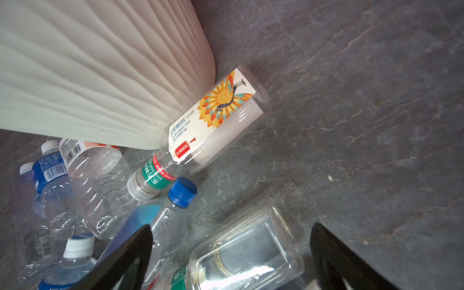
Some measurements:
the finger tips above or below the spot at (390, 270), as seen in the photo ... above
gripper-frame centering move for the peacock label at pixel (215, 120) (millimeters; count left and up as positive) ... +12, +28
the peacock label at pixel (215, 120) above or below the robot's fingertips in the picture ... above
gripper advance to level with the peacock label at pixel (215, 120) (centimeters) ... 10
